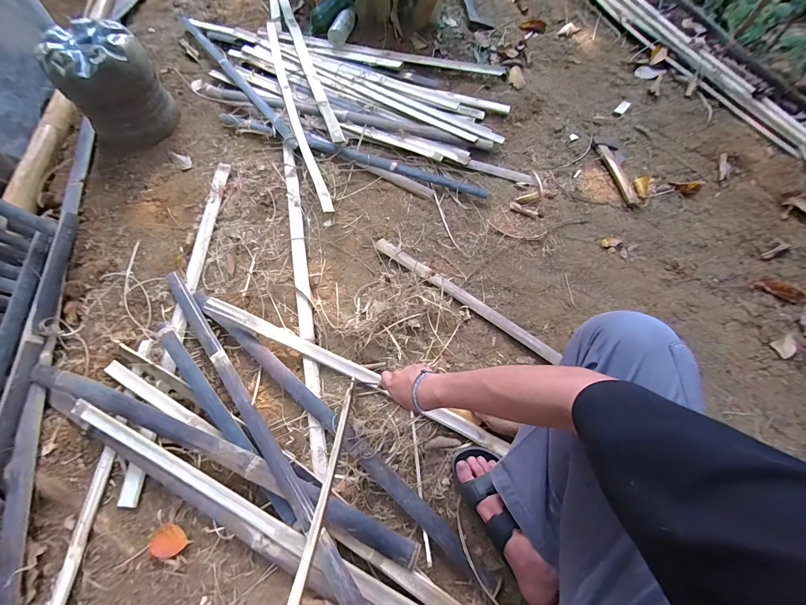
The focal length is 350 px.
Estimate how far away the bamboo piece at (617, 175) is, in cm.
103.5
